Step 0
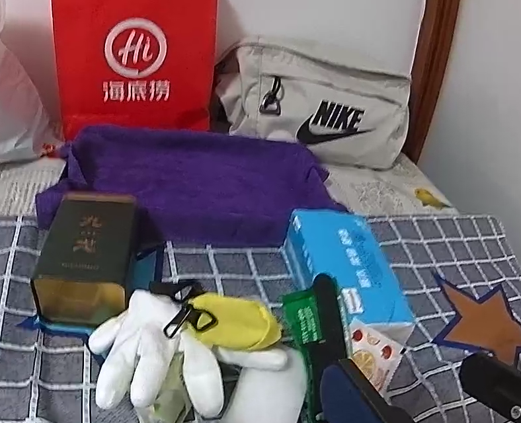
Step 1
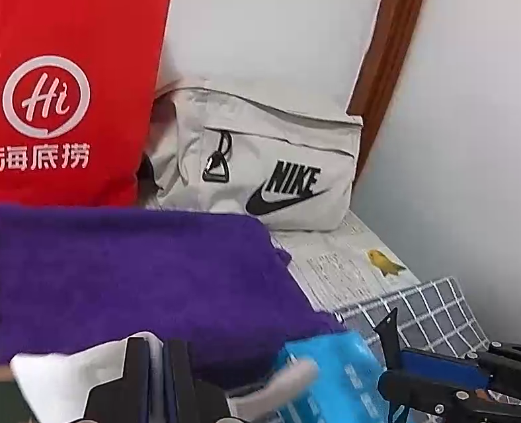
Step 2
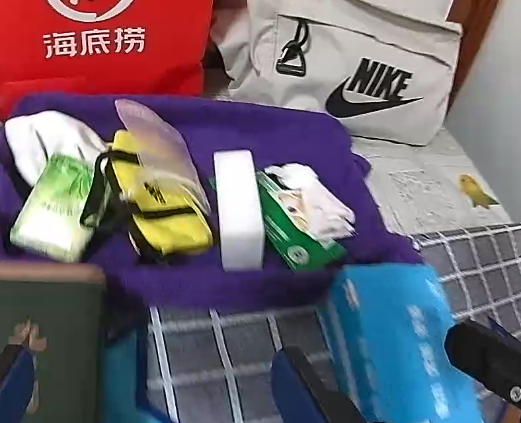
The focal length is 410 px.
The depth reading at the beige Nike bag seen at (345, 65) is 42.7 cm.
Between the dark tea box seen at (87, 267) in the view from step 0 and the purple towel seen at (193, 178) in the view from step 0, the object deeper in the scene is the purple towel.
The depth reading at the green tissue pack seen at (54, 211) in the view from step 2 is 26.4 cm.
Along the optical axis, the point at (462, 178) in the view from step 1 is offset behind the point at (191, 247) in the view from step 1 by 21.8 cm.
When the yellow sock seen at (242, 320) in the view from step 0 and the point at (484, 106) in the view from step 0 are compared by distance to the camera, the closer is the yellow sock seen at (242, 320) in the view from step 0.
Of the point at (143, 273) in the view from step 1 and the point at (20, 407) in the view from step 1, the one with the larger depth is the point at (143, 273) in the view from step 1.
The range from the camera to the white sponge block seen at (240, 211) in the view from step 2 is 28.6 cm.
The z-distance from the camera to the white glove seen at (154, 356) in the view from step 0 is 23.8 cm.
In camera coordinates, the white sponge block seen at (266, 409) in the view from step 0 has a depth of 26.7 cm.
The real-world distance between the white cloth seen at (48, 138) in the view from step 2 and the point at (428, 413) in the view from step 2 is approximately 34.3 cm.
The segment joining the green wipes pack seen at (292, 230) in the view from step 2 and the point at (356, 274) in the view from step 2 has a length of 8.5 cm.
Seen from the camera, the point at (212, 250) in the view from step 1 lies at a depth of 47.6 cm.
